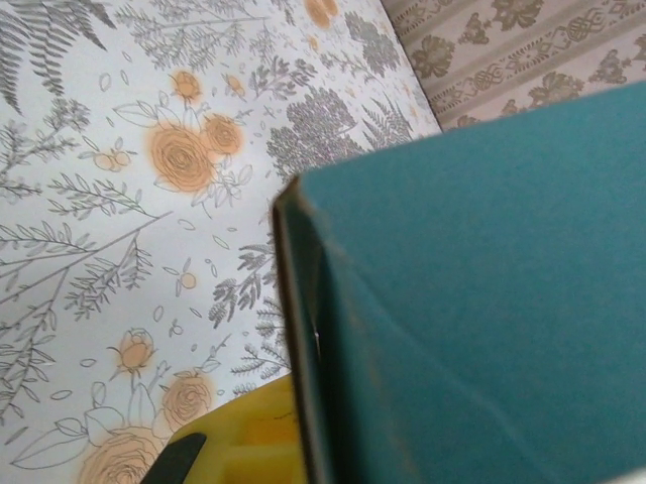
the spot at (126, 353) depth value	19.0 centimeters
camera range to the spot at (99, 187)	20.2 centimeters
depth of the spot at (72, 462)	16.2 centimeters
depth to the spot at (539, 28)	55.4 centimeters
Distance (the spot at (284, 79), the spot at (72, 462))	30.9 centimeters
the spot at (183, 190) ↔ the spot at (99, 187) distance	4.8 centimeters
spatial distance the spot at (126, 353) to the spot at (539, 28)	64.9 centimeters
